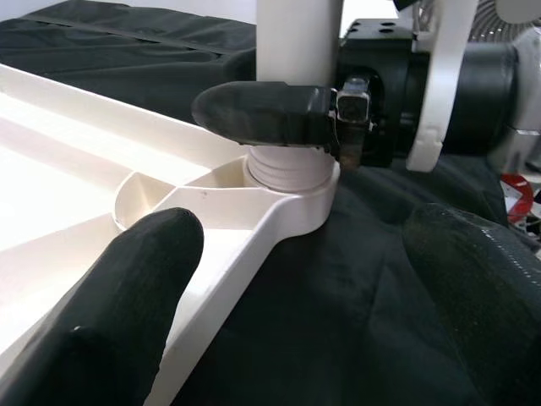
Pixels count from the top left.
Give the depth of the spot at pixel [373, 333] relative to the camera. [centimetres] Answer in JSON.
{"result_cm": 17.9}

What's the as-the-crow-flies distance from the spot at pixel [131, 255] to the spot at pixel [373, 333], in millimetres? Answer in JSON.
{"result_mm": 147}

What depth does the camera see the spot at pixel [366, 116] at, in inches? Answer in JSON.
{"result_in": 5.0}

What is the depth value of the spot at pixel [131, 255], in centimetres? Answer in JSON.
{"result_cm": 7.0}

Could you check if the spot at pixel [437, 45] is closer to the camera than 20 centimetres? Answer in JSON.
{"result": true}

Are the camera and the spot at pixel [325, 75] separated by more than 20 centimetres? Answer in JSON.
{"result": false}

